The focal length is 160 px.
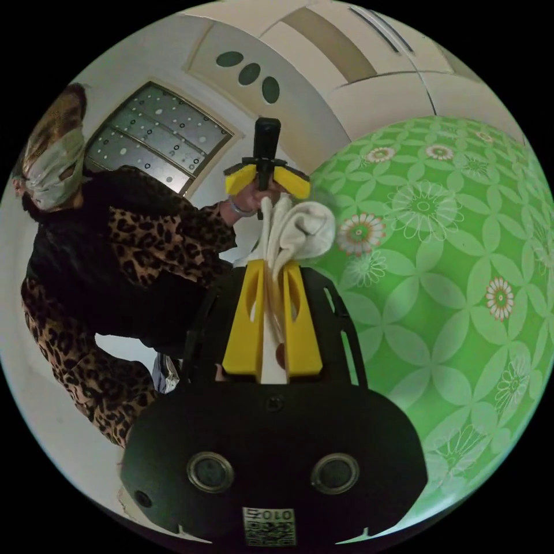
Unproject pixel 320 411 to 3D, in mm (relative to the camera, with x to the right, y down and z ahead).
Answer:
(14, 42, 42)

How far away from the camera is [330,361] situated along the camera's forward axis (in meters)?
0.062

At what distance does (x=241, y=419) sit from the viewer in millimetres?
40

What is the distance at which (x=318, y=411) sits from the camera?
42 mm

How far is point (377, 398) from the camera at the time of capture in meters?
0.043

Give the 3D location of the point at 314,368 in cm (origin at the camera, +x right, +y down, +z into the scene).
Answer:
(1.5, 3.6, 6.0)

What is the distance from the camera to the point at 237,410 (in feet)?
0.138

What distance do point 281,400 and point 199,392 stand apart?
0.029 m

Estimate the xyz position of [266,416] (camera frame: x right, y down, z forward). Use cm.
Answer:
(-0.3, 4.3, 4.1)

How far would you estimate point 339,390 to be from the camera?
0.155ft

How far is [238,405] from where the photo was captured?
0.043m

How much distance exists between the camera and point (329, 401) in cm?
4.4

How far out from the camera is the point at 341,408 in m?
0.042

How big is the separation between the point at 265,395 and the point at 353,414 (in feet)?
0.103
